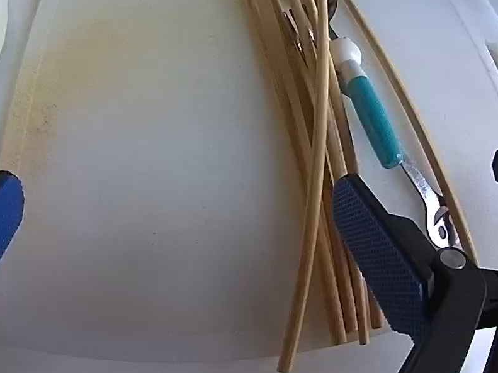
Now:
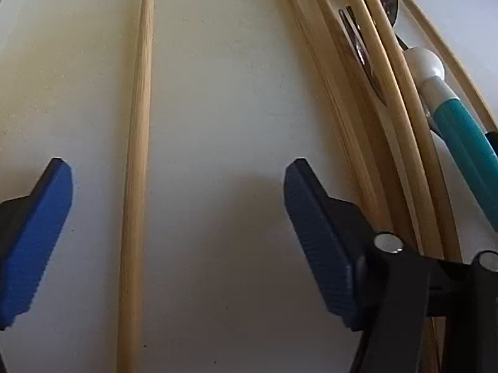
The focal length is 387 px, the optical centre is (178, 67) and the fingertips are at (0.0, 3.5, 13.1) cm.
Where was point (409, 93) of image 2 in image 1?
[328, 73]
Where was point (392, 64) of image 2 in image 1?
[318, 51]
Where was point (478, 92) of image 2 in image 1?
[395, 71]
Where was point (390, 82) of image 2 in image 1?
[315, 65]
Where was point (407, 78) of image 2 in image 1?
[327, 62]
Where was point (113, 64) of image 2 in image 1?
[126, 55]
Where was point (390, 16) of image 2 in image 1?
[329, 12]
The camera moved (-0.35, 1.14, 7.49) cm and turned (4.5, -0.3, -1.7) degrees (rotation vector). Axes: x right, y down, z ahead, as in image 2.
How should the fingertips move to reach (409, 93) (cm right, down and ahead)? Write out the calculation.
Match in image 1: (328, 73)
Lens distortion: too large to triangulate
Depth by eye ≈ 12.7 cm
Right of the camera ≈ 8.7 cm
Down from the camera ≈ 1.0 cm
From the fingertips = (right, down, depth) − fingertips = (8.7, 1.0, 12.7) − (0.0, 3.5, 13.1) = (8.7, -2.5, -0.4) cm
Would the fingertips close on that exact spot? no
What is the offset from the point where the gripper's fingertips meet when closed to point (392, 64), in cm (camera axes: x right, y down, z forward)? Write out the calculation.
Match in image 1: (318, 51)
Lens distortion: too large to triangulate
Depth by eye ≈ 13.5 cm
Right of the camera ≈ 8.4 cm
Down from the camera ≈ -0.1 cm
From the fingertips = (right, down, depth) − fingertips = (8.4, -0.1, 13.5) − (0.0, 3.5, 13.1) = (8.4, -3.6, 0.4) cm
Would the fingertips close on that exact spot? no
